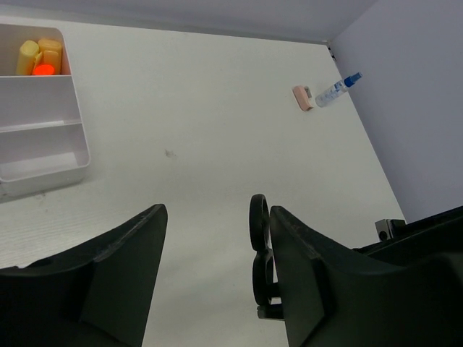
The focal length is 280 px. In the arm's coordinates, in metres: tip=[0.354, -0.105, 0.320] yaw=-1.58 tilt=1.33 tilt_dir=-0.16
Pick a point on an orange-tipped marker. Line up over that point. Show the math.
Orange-tipped marker: pixel (45, 69)
Where the gripper would land: (114, 265)
Offset right in the picture ≈ -0.125 m
Offset up in the picture ≈ 0.198 m
Picture right, in the arm's axes = (cos(yaw), sin(yaw)) = (cos(-1.58), sin(-1.58)) = (-0.009, -1.000)
Picture up, in the arm's axes = (-sin(yaw), cos(yaw)) = (1.000, -0.009)
Move = offset right × picture right + offset up × picture up = -0.125 × (-0.009, -1.000) + 0.198 × (1.000, -0.009) = (0.199, 0.123) m
New position = tip + move = (0.354, -0.105) + (0.199, 0.123) = (0.553, 0.018) m
Distance to move = √(0.199² + 0.123²) = 0.234 m
Lined up before moving (within 0.02 m)? 0.234 ≥ 0.02, so no
